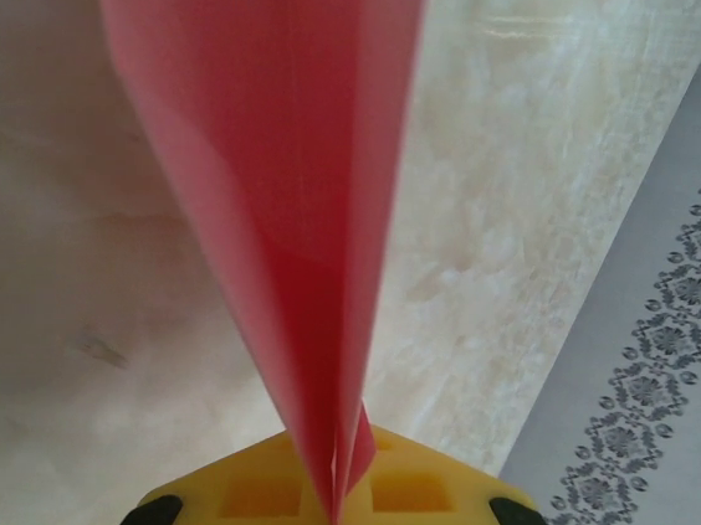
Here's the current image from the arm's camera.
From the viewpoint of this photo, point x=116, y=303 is 10 centimeters away.
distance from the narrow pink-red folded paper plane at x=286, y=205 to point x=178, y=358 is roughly 5 centimeters
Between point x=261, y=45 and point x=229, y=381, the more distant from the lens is point x=229, y=381.
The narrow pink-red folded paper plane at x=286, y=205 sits 12 centimeters from the camera.
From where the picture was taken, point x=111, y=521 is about 12 centimeters away.
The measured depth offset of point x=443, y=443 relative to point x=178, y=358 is 20 centimeters.
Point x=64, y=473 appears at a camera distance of 10 centimeters.
